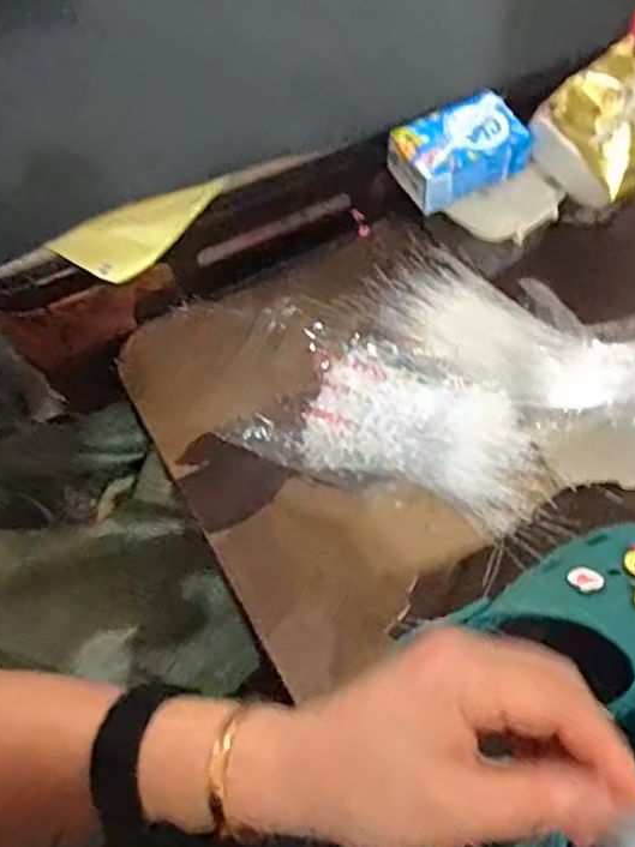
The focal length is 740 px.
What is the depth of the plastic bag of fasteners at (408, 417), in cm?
57.6
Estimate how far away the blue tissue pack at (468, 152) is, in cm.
63.7
